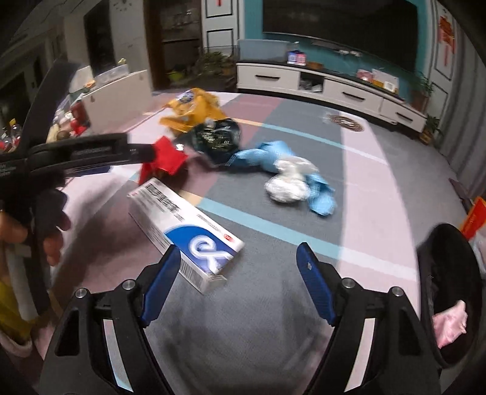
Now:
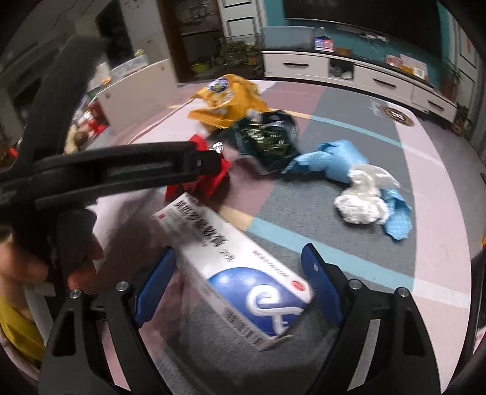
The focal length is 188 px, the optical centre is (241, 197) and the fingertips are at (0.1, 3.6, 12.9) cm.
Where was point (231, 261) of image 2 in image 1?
[181, 221]
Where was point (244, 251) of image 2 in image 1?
[191, 215]
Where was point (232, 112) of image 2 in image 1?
[194, 120]
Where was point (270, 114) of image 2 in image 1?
[221, 121]
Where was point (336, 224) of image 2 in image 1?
[267, 202]
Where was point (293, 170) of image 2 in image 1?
[234, 163]
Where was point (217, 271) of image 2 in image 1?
[170, 227]
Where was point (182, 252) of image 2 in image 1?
[147, 217]
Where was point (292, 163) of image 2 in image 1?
[233, 157]
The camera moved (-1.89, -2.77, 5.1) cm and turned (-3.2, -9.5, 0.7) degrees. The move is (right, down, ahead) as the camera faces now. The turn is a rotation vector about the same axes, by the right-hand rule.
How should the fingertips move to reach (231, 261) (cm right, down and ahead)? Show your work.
Match in image 1: (181, 221)
Lens distortion: small
Without the rotation = (181, 221) rotated by (3.2, 9.5, -0.7) degrees = (214, 210)
Shift in y = 210 - 261 = -51 px
Pixels from centre = 210 - 197 = 13 px
Depth = (focal length · move down - pixels from centre · move ahead) / shift = (188 · (-2.77) - 13 · 5.1) / (-51) = (-520.76 - 66.3) / (-51) = -587.06 / (-51) = 11.5 cm
Right of the camera ≈ -0.6 cm
Down from the camera ≈ 4.1 cm
From the fingertips = (right, down, depth) - fingertips = (-0.6, 4.1, 11.5) - (0.1, 3.6, 12.9) = (-0.7, 0.5, -1.4) cm
Would the fingertips close on that exact spot? yes
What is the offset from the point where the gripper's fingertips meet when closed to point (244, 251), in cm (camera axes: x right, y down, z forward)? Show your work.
Match in image 1: (191, 215)
Lens distortion: small
Without the rotation = (191, 215) rotated by (3.2, 9.5, -0.7) degrees = (224, 204)
Shift in y = 204 - 251 = -47 px
Pixels from centre = 204 - 197 = 7 px
Depth = (focal length · move down - pixels from centre · move ahead) / shift = (188 · (-2.77) - 7 · 5.1) / (-47) = (-520.76 - 35.7) / (-47) = -556.46 / (-47) = 11.8 cm
Right of the camera = (x - centre x) · depth / focal length = (244 - 241) · 11.8 / 188 = 0.2 cm
Down from the camera = (y - centre y) · depth / focal length = (251 - 197) · 11.8 / 188 = 3.4 cm
From the fingertips = (right, down, depth) - fingertips = (0.2, 3.4, 11.8) - (0.1, 3.6, 12.9) = (0.1, -0.2, -1.1) cm
Would the fingertips close on that exact spot? yes
